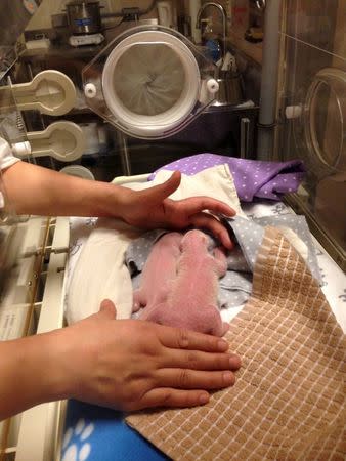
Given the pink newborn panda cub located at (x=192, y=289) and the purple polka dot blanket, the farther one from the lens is the purple polka dot blanket.
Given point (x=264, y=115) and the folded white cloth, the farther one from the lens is point (x=264, y=115).
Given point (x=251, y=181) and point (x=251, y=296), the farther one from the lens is point (x=251, y=181).
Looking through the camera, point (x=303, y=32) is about 95.7 cm away.
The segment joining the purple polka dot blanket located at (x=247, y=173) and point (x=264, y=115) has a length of 17.2 cm.
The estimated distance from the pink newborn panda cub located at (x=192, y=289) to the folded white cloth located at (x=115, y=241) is 16.1 cm.
